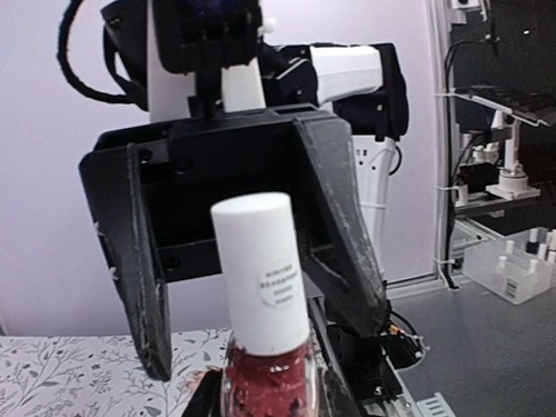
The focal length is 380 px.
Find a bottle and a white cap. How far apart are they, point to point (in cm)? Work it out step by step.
Bottle: at (270, 388), depth ≈ 6.9 cm
White cap: at (254, 225), depth ≈ 6.7 cm
Difference in the image plane ≈ 3.3 cm
Depth difference = 6.9 - 6.7 = 0.2 cm
Distance = √(difference in the image plane² + depth difference²) = √(3.3² + 0.2²) = 3.3 cm
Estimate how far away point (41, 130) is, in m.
0.625
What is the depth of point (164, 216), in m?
0.157
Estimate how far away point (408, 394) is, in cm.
44.5
